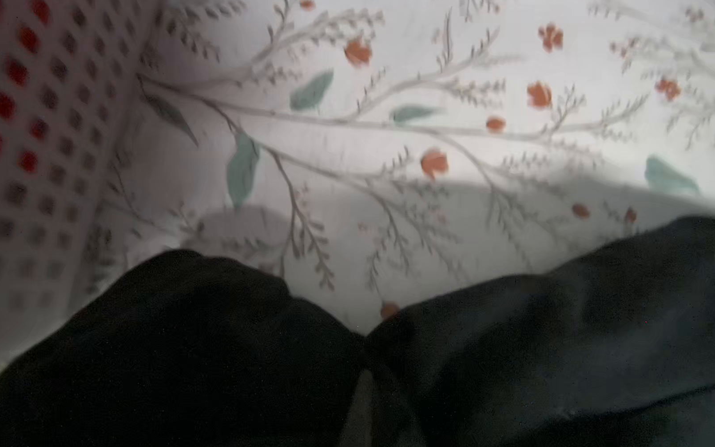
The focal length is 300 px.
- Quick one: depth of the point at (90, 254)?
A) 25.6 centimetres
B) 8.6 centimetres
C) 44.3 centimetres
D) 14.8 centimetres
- D
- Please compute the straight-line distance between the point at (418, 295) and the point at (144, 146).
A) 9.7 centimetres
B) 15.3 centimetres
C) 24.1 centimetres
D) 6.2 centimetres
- B
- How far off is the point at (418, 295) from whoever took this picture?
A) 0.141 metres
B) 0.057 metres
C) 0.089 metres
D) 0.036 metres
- A
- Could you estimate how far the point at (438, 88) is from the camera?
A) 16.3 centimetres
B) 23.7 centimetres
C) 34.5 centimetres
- A
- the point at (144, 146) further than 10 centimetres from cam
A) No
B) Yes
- B
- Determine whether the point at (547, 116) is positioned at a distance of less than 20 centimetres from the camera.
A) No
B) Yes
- B
